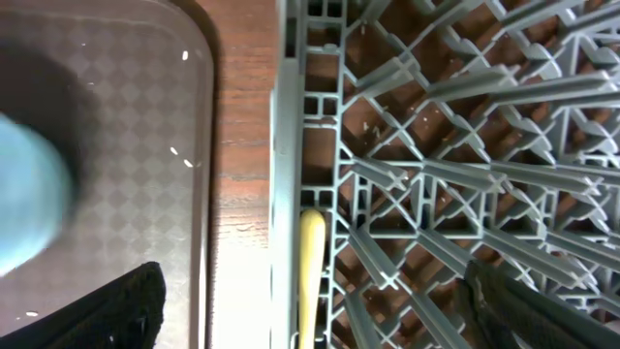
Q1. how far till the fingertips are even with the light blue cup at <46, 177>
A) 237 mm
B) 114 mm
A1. B

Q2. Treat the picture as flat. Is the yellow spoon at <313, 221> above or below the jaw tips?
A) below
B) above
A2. B

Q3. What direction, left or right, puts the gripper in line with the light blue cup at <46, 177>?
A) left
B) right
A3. A

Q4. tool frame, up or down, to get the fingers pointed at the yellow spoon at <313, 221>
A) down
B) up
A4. A

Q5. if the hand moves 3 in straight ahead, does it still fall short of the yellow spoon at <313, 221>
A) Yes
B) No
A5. A

